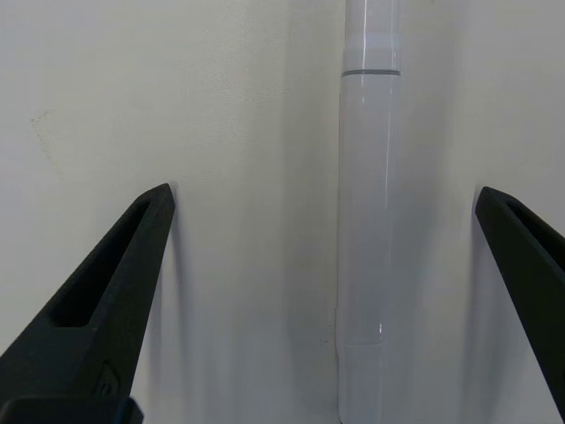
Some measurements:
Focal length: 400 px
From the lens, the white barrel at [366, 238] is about 122 mm away.
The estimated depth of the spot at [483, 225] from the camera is 126 mm.
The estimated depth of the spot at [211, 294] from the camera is 141 mm.
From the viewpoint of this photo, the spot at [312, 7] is 121 mm away.
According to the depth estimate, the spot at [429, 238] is 133 mm from the camera.
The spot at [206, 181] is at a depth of 133 mm.
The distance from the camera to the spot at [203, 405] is 150 mm.
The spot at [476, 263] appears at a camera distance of 134 mm.
